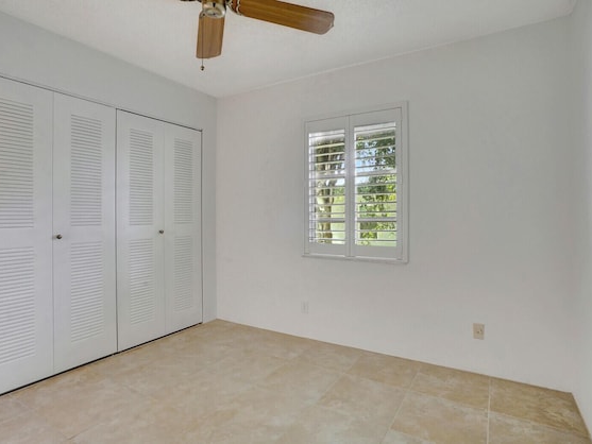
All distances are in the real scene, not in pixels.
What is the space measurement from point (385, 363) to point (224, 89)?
2983 mm

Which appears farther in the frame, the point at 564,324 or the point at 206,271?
the point at 206,271

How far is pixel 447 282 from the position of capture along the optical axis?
2.74m

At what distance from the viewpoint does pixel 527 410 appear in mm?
2157

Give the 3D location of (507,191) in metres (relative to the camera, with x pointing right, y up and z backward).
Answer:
(1.47, 0.21, -2.54)

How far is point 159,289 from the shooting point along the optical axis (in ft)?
10.9

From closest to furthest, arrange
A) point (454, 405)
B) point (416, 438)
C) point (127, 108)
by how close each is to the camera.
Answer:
point (416, 438)
point (454, 405)
point (127, 108)

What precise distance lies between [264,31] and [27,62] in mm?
1635

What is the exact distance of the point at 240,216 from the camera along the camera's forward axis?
3.78 meters

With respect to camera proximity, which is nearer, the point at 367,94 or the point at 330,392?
the point at 330,392

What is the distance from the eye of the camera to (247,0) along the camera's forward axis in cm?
178

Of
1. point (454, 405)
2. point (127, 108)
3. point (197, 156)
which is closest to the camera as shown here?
point (454, 405)

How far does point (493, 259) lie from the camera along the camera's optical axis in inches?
102

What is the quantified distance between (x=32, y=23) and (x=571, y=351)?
13.8 feet

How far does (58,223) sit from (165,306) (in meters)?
1.25

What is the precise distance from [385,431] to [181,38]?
288cm

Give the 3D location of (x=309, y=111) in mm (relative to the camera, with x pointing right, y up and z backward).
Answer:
(126, 1041, -3346)

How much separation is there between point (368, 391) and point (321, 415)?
439mm

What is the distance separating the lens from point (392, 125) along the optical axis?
2.92 metres

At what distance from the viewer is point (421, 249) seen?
9.28 feet

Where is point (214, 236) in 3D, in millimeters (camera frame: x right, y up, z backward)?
(-911, -159, -3923)

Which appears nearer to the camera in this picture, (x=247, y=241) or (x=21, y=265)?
(x=21, y=265)

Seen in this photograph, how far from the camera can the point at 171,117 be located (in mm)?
3407
